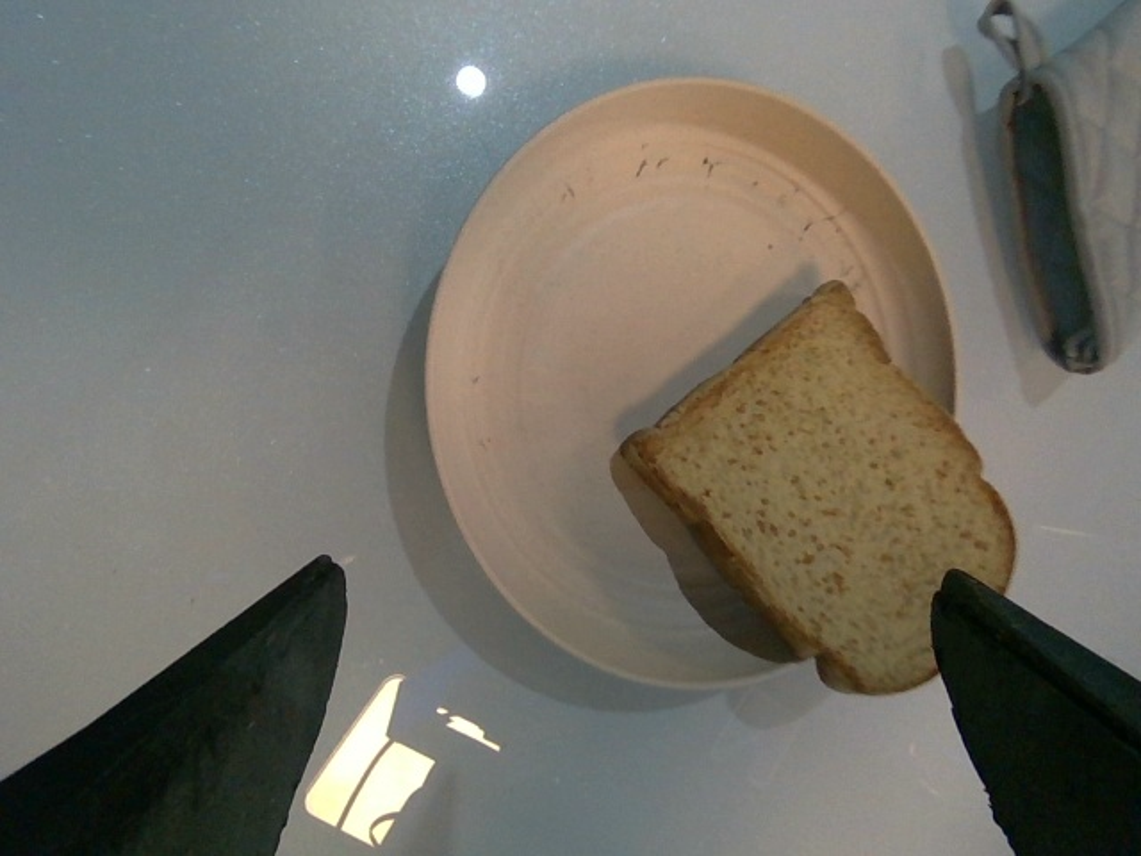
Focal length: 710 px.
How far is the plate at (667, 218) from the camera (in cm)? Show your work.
Physical size ~ 21.5 cm
Edge pixels: (517, 610), (829, 126)
Size in pixels = sqrt((829 - 517)**2 + (610 - 126)**2) = 576 px
Distance from the camera = focal length * physical size / size in pixels = 710 * 21.5 / 576 = 26.5 cm
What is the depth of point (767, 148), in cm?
27.9
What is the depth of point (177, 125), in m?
0.23
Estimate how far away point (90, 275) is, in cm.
22.3
